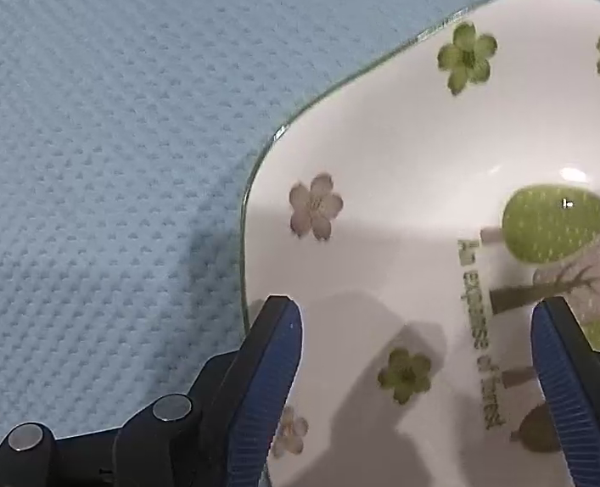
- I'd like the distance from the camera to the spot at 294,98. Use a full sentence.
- The estimated depth of the spot at 294,98 from the camera is 6.4 in.
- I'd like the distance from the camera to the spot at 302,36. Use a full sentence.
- The estimated depth of the spot at 302,36 from the camera is 6.5 in.
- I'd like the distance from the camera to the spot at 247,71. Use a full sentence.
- The estimated depth of the spot at 247,71 from the camera is 6.5 in.
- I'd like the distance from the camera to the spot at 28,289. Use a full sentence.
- The estimated depth of the spot at 28,289 from the camera is 6.5 in.
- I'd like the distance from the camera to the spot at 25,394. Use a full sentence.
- The estimated depth of the spot at 25,394 from the camera is 6.5 in.
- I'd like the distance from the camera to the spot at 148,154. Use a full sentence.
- The estimated depth of the spot at 148,154 from the camera is 6.5 in.
